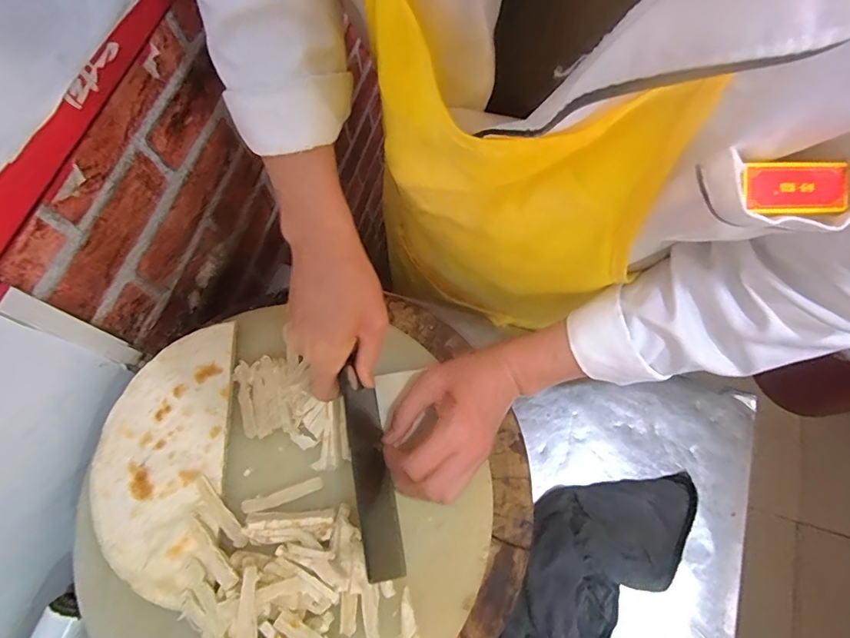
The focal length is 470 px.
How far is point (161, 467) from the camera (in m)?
0.428
